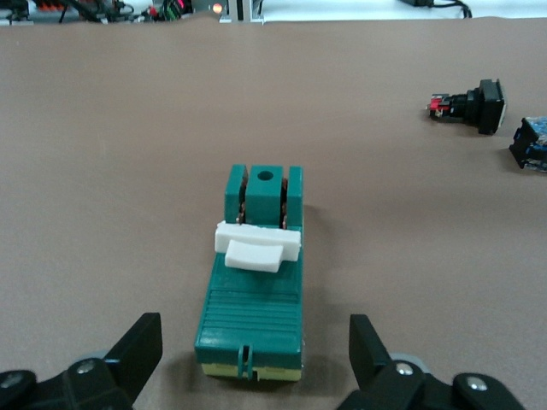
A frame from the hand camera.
the depth at the point at (307, 235)? Give it in inches. Answer in a sentence.
The point at (307, 235) sits about 8.3 inches away.

Compared with the point at (411, 360), is the point at (164, 54) closer to the camera?
Nope.

Straight-line distance, the point at (307, 235) to the point at (532, 253)? Give it in inches. Tell me briefly.
~5.4 inches

Quick one: depth of the point at (157, 148)? Give it in inches. Answer in a sentence.
It's about 11.5 inches away.

which is deeper the point at (299, 302) or the point at (532, 253)
Tell me briefly.
The point at (532, 253), by depth.

What depth does the camera see the point at (510, 109) at? Give it in inches. Tell me briefly.
Somewhere near 13.3 inches.

